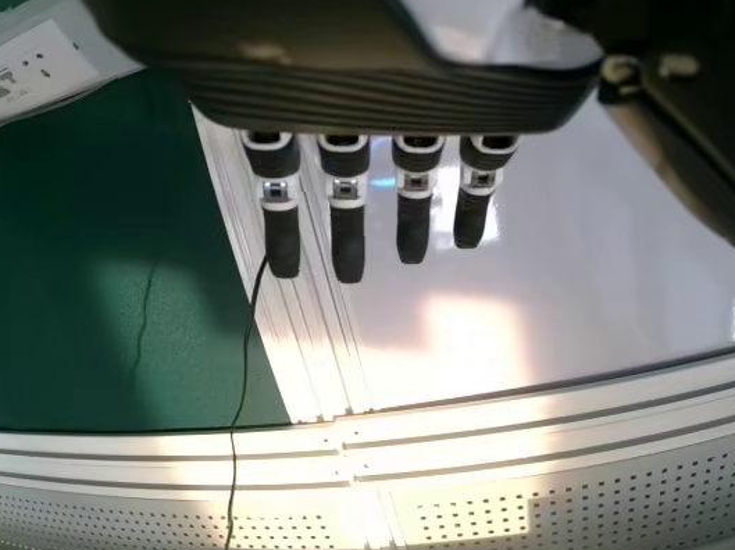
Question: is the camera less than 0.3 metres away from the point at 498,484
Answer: No.

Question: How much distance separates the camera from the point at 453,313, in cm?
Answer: 46.4 centimetres.

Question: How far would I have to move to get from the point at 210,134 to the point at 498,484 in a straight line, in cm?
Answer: 44.0 centimetres.

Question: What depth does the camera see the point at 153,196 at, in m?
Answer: 0.452 metres.

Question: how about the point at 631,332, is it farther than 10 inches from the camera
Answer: Yes.

